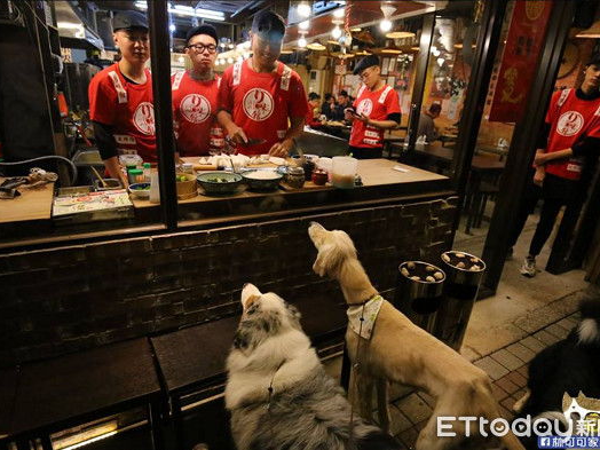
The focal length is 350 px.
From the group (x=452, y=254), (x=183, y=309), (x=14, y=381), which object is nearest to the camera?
(x=14, y=381)

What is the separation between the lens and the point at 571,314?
156 inches

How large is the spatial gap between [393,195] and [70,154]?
414 cm

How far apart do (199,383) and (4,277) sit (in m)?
1.14

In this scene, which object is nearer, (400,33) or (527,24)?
(527,24)

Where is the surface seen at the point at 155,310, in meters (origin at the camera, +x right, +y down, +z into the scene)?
(-0.93, 0.55, 2.29)

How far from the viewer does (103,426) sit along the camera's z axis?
7.84 ft

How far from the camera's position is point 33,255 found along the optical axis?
186 cm

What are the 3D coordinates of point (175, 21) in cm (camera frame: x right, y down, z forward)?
(-468, -769, 1337)

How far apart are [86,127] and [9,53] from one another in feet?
9.42

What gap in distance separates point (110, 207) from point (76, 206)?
0.61ft

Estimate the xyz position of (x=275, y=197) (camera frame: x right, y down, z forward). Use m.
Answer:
(-0.18, -0.20, 2.55)

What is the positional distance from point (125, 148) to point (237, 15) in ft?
35.1

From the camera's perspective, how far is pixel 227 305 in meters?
2.53

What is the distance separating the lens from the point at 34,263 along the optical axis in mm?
1870

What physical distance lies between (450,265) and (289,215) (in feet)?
4.64

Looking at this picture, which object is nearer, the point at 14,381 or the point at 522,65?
the point at 14,381

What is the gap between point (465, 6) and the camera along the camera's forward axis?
27.1 feet

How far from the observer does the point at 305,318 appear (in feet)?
7.70

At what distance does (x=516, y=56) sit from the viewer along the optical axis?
3.18 m

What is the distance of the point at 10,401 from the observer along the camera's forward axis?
5.27 feet

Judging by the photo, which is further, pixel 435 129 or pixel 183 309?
pixel 435 129

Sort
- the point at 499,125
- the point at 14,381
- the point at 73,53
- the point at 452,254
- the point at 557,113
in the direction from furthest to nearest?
1. the point at 73,53
2. the point at 499,125
3. the point at 557,113
4. the point at 452,254
5. the point at 14,381
